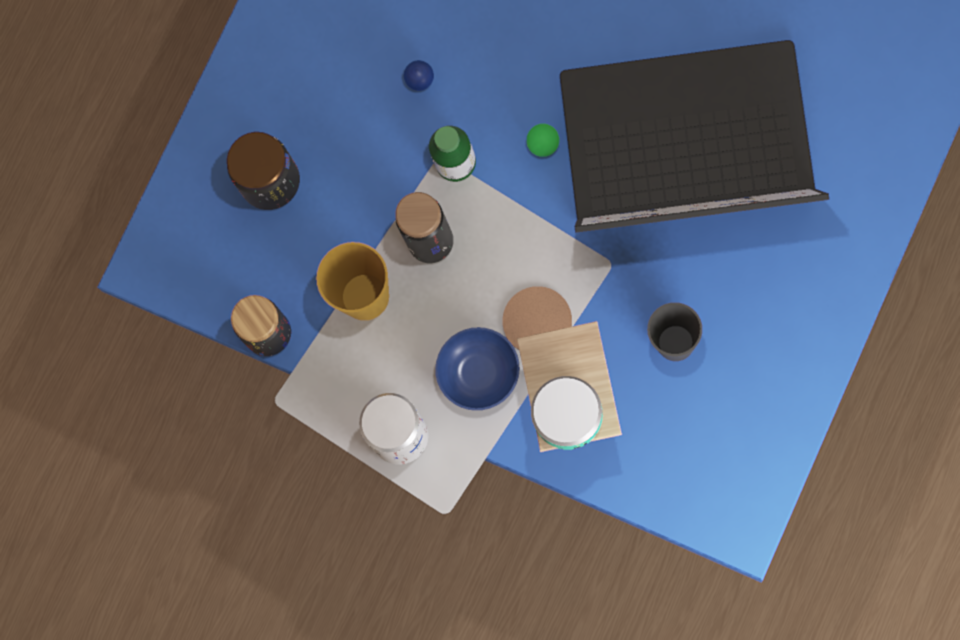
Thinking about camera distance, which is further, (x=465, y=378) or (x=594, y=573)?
(x=594, y=573)

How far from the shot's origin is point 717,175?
2994 mm

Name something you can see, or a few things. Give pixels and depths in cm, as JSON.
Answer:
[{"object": "jar", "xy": [261, 325], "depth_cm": 291.8}, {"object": "cup", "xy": [354, 280], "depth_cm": 301.8}]

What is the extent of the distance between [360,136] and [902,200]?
2.313 ft

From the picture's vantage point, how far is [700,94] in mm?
3019

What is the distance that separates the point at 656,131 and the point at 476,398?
1.365 feet

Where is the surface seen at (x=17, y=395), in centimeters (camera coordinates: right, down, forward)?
(-74.6, 12.2, 377.3)

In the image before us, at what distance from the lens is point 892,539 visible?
11.794ft

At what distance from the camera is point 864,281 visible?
116.56 inches

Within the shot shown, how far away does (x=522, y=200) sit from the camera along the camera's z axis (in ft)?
9.923

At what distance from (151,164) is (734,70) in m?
1.189

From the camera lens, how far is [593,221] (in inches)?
112.73

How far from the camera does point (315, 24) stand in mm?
3101

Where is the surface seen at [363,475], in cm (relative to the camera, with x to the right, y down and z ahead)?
(-18.4, 24.5, 369.3)

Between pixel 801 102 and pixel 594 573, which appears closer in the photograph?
pixel 801 102

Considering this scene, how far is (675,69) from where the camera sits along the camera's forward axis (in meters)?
3.029

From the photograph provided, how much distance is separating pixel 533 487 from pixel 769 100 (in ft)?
2.950
